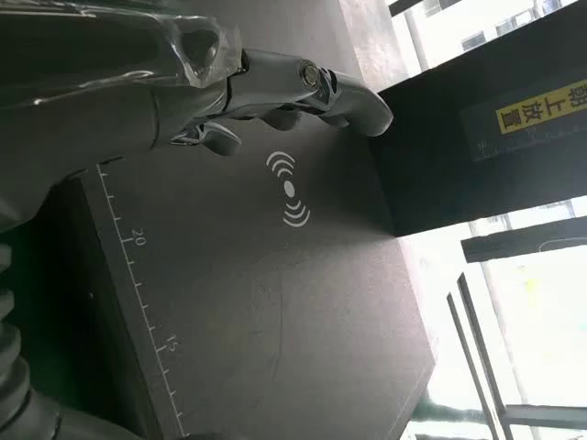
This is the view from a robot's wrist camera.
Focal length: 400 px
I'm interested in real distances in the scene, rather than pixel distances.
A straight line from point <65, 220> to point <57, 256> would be 1.4 centimetres long.
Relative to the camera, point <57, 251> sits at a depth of 14.9 centimetres.
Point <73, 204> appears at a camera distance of 14.7 centimetres.
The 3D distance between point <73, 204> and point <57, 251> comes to 2.0 centimetres.
